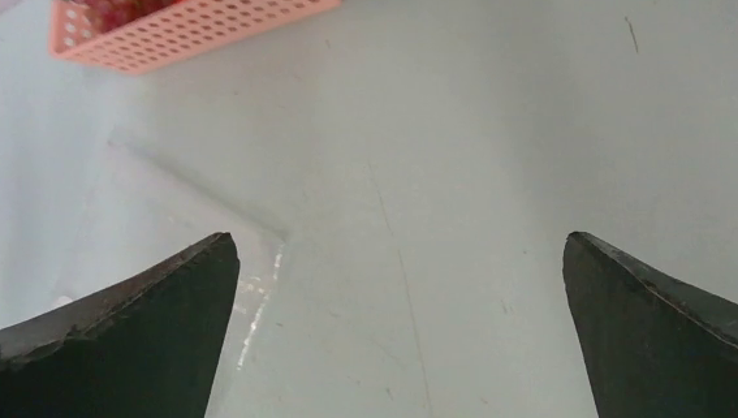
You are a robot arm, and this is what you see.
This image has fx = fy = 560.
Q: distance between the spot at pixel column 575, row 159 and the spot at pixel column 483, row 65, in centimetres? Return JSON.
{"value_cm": 9.6}
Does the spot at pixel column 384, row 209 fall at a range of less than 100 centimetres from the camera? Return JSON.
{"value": true}
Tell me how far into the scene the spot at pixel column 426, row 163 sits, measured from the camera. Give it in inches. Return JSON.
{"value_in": 16.0}
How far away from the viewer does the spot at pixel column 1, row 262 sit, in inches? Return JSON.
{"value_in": 26.8}
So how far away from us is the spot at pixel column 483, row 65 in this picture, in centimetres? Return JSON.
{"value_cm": 39.1}
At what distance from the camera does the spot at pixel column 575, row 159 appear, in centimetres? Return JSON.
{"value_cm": 35.0}
